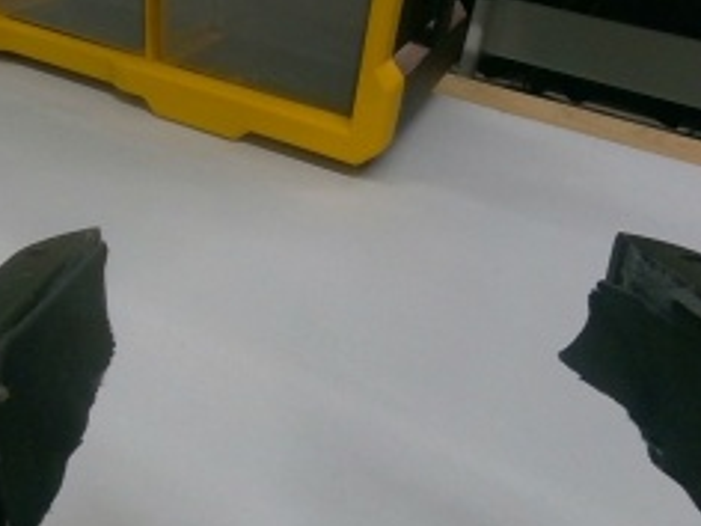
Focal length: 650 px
**Question:** Give the depth of pixel [622, 179] relative to the camera. (Unit: mm) A rough figure will do.
**Answer:** 359

**Question:** At what distance from the camera does pixel [485, 331] appear? (Unit: mm) A rough figure will do.
**Answer:** 244

**Question:** How much further from the camera does the organizer at [253, 102] appear to be than pixel [372, 358]? (Unit: mm) A rough figure will do.
**Answer:** 90

**Question:** distance camera pixel [675, 37]
(Unit: mm) A rough figure will do.
**Answer:** 1547

**Question:** Say whether pixel [512, 28] sits closer to the lens than pixel [259, 503] does.
**Answer:** nope

**Question:** Give the depth of pixel [93, 471] relative to the camera. (Unit: mm) A rough figure will do.
**Answer:** 172

